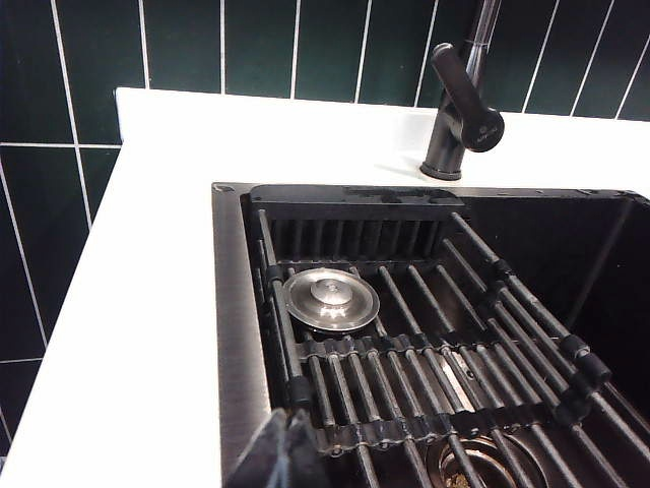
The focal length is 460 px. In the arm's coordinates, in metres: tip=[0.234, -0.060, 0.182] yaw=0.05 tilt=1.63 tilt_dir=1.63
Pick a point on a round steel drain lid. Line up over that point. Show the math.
Round steel drain lid: pixel (332, 300)
Going straight down, the gripper lands: below the image
Gap right in the image ≈ 0.016 m
Gap up in the image ≈ 0.261 m
Image right, in the arm's axes = (cos(yaw), sin(yaw)) = (cos(0.05), sin(0.05)) = (0.999, 0.050)
Image up, in the arm's axes = (-sin(yaw), cos(yaw)) = (-0.050, 0.999)
Move = gap right × image right + gap up × image up = 0.016 × (0.999, 0.050) + 0.261 × (-0.050, 0.999) = (0.003, 0.262) m
Goal = tip + move = (0.234, -0.060) + (0.003, 0.262) = (0.237, 0.202) m
Length of the move = √(0.003² + 0.262²) = 0.262 m
Lined up before moving (within 0.02 m)? 0.262 ≥ 0.02, so no
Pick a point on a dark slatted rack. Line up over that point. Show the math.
Dark slatted rack: pixel (404, 390)
Going straight down, the gripper lands: below the image
Gap right in the image ≈ 0.072 m
Gap up in the image ≈ 0.189 m
Image right, in the arm's axes = (cos(yaw), sin(yaw)) = (cos(0.05), sin(0.05)) = (0.999, 0.050)
Image up, in the arm's axes = (-sin(yaw), cos(yaw)) = (-0.050, 0.999)
Move = gap right × image right + gap up × image up = 0.072 × (0.999, 0.050) + 0.189 × (-0.050, 0.999) = (0.062, 0.192) m
Goal = tip + move = (0.234, -0.060) + (0.062, 0.192) = (0.296, 0.132) m
Length of the move = √(0.062² + 0.192²) = 0.202 m
Lined up before moving (within 0.02 m)? 0.202 ≥ 0.02, so no
